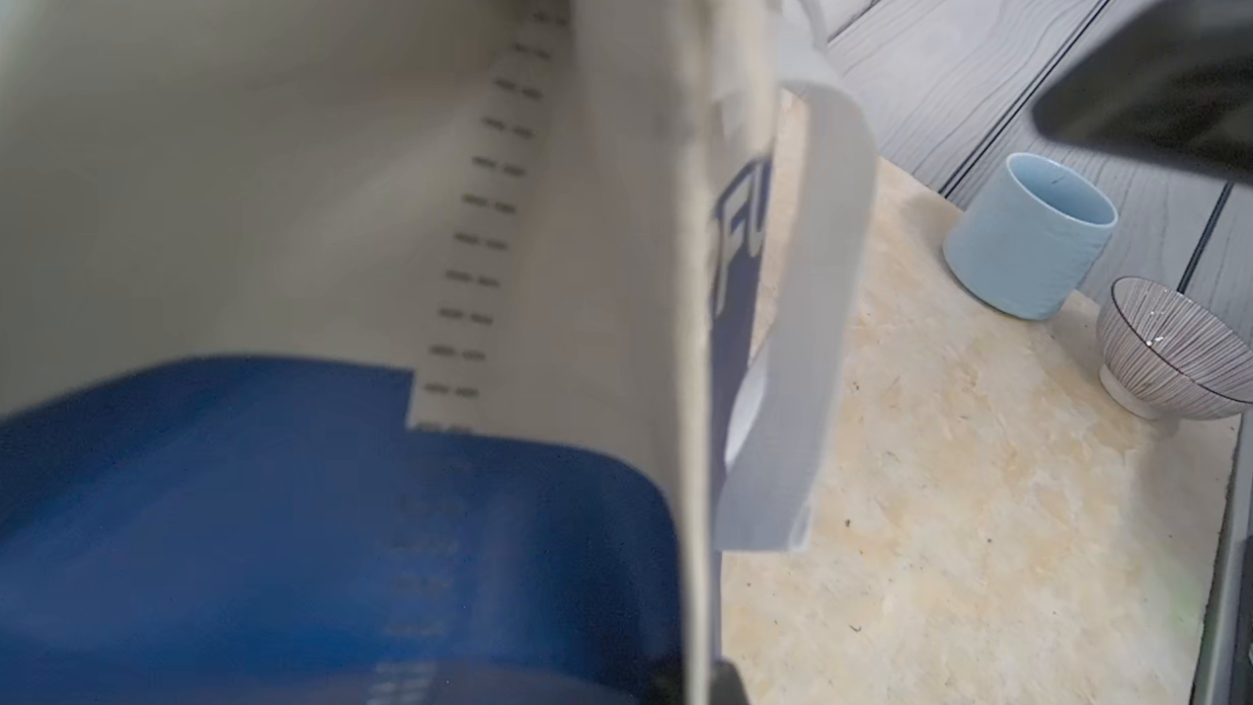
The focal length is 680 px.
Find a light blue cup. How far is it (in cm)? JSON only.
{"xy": [1030, 238], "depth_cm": 49.5}
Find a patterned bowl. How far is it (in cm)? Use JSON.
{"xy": [1179, 369], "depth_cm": 46.4}
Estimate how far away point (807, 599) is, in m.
0.31
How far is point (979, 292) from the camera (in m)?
0.53
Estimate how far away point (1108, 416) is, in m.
0.47
